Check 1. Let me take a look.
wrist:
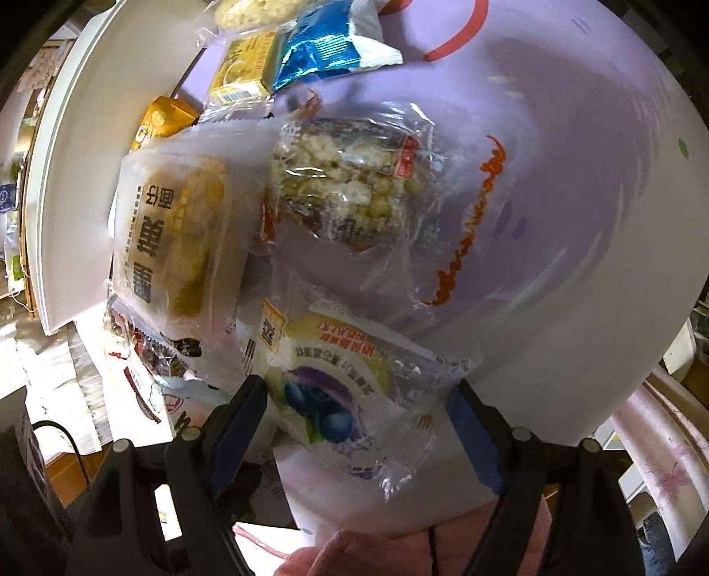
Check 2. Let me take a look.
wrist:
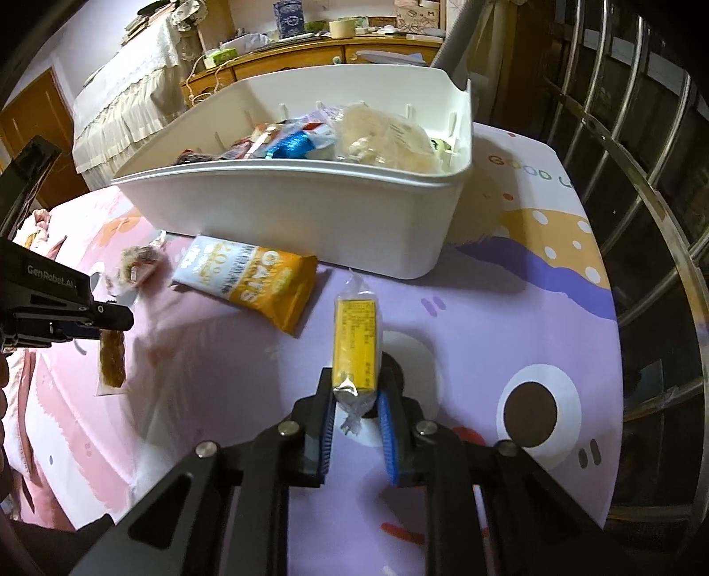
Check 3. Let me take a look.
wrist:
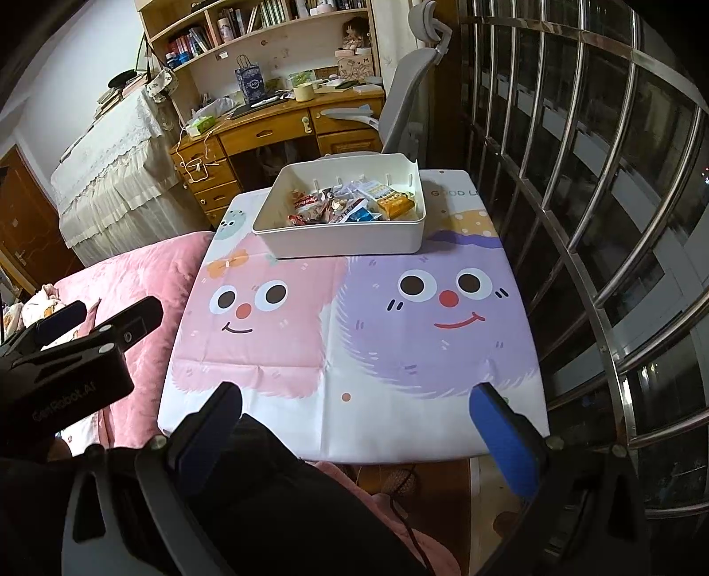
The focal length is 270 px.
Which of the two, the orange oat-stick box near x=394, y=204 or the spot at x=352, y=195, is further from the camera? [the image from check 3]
The spot at x=352, y=195.
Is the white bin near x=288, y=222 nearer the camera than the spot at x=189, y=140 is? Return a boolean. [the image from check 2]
True
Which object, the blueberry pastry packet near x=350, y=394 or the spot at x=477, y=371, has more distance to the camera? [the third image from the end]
The spot at x=477, y=371.
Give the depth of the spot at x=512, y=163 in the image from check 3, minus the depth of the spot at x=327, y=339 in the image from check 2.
36.2 cm.
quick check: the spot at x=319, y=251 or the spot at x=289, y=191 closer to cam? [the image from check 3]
The spot at x=319, y=251.
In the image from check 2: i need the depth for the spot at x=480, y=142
26.4 cm.
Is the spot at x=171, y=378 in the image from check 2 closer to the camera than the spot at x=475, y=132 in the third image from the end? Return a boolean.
False
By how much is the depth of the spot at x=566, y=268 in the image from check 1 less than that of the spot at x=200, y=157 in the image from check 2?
10.5 cm.
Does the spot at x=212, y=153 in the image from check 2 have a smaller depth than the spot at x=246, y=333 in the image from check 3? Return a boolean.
True
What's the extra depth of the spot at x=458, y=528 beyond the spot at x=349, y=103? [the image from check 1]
4.9 cm.
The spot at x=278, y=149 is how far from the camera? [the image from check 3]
150.4 cm.
